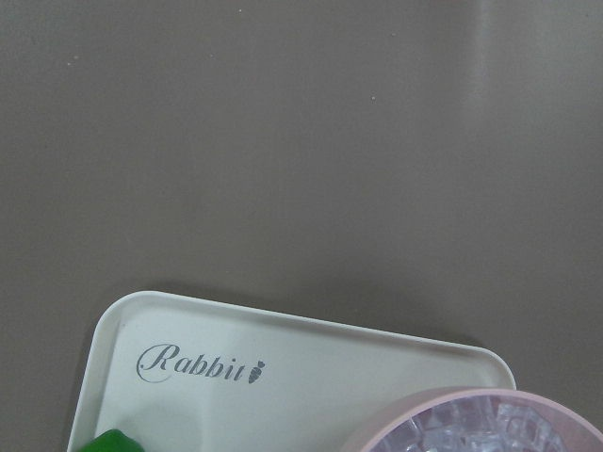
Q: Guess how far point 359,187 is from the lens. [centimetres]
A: approximately 33.6 cm
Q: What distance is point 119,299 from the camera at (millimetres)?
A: approximately 291 mm
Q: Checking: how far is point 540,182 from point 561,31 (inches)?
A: approximately 5.3 in
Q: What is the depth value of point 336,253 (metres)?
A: approximately 0.328 m
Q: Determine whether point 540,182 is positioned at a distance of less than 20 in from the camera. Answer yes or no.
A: yes
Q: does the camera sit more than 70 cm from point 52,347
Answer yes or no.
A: no
